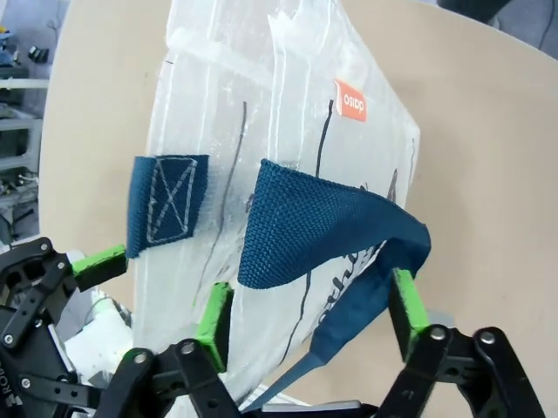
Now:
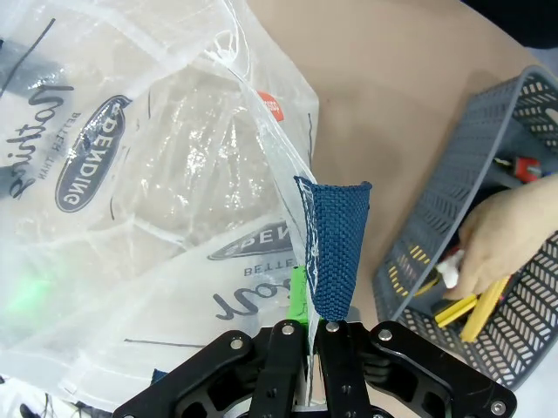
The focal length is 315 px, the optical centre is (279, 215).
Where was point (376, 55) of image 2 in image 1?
[457, 119]
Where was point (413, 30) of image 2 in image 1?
[489, 85]
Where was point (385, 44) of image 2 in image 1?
[464, 106]
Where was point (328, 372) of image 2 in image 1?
on the gripper
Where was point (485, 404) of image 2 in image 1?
on the gripper
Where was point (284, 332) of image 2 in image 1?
on the gripper
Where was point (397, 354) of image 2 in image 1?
on the gripper
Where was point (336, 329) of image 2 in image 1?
on the gripper
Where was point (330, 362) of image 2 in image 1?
on the gripper
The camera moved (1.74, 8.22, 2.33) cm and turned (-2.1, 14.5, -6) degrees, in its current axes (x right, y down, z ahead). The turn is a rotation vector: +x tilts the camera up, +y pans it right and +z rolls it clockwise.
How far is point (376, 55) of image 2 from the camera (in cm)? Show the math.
Same point in image 1: (457, 119)
Lens distortion: too large to triangulate
Depth by eye ≈ 31.9 cm
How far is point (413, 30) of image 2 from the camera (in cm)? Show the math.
Same point in image 1: (489, 85)
Lens distortion: too large to triangulate
Depth by eye ≈ 30.6 cm
